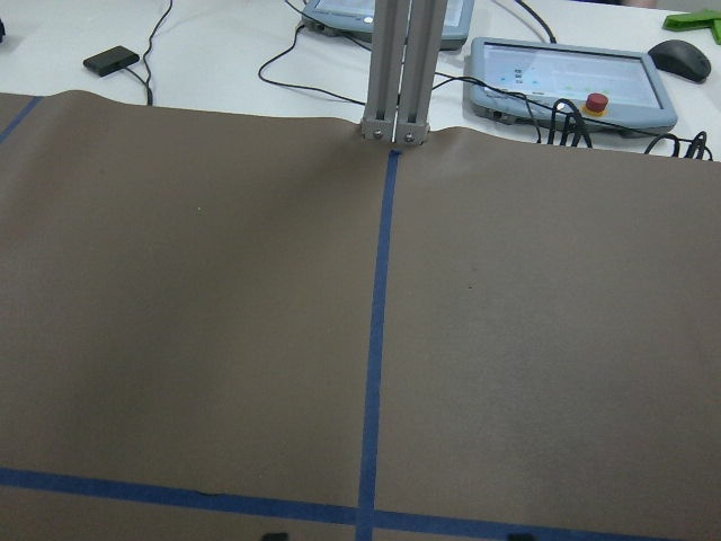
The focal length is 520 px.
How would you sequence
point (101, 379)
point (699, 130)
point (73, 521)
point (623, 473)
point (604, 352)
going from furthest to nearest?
point (699, 130), point (604, 352), point (101, 379), point (623, 473), point (73, 521)

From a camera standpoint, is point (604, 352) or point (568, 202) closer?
point (604, 352)

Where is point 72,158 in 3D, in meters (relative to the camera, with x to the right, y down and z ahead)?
(-0.285, -0.113, 0.516)

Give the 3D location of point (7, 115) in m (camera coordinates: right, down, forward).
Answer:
(-0.379, -0.169, 0.558)

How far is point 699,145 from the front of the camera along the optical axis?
2.047 ft

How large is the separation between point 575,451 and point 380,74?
1.193ft

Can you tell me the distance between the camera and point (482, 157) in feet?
1.783

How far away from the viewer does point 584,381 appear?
0.378 m

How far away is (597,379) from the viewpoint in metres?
0.379

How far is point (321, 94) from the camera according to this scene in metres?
0.818

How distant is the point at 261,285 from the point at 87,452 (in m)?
0.167

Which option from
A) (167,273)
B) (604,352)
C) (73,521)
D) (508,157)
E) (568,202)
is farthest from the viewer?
(508,157)

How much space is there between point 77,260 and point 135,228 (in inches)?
2.14

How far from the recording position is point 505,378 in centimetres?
37.7

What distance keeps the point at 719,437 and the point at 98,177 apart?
55.4 centimetres

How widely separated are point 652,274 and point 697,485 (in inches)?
7.15

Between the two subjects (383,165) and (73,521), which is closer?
(73,521)

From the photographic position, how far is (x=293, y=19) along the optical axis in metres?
0.977

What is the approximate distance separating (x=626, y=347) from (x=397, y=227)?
0.689ft

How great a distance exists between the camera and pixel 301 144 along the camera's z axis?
0.546 m

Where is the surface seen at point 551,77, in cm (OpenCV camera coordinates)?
(29.9, -30.7, 81.9)

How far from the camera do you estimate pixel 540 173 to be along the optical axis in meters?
0.533

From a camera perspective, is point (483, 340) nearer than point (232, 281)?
Yes
